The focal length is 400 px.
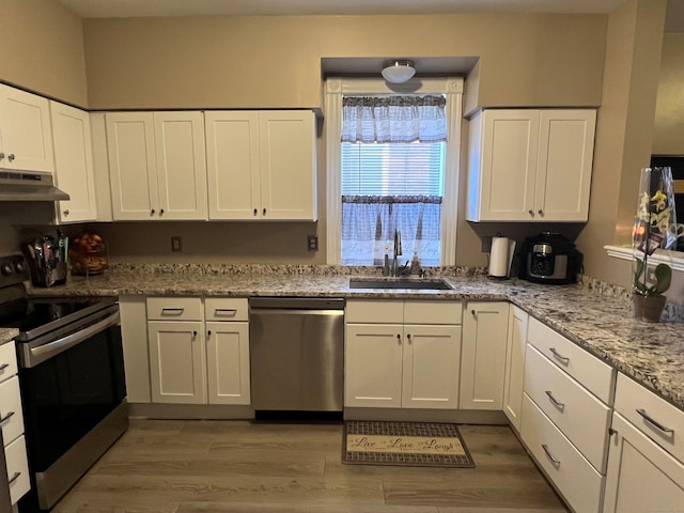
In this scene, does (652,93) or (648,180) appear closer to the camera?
(648,180)

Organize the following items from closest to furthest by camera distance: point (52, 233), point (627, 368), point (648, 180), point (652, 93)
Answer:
point (627, 368) < point (648, 180) < point (652, 93) < point (52, 233)

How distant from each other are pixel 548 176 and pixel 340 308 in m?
1.66

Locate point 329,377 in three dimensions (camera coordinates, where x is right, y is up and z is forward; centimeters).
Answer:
(-8, -80, 260)

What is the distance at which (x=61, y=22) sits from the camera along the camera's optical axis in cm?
248

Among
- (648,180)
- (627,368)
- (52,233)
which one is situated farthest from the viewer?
(52,233)

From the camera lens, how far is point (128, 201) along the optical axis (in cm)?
280

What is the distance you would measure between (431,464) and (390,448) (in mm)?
257

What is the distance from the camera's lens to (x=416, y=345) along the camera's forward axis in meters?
2.56

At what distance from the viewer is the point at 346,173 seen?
10.2 feet

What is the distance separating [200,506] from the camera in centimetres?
196

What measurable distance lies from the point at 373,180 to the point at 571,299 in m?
1.59

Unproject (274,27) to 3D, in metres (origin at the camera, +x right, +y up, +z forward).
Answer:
(-0.45, 1.51, 2.61)

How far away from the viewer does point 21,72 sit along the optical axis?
2.19m

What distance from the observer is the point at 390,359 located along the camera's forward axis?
2574 mm

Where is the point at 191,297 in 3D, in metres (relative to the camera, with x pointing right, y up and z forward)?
(-0.97, -0.27, 2.56)

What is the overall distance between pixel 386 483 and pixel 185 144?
8.06 feet

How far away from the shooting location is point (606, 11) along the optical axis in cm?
249

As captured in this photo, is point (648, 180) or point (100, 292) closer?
point (648, 180)

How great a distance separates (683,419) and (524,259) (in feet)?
5.87

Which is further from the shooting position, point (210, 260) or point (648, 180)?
point (210, 260)

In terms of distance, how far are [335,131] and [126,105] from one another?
145 centimetres

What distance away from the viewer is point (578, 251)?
9.20 feet
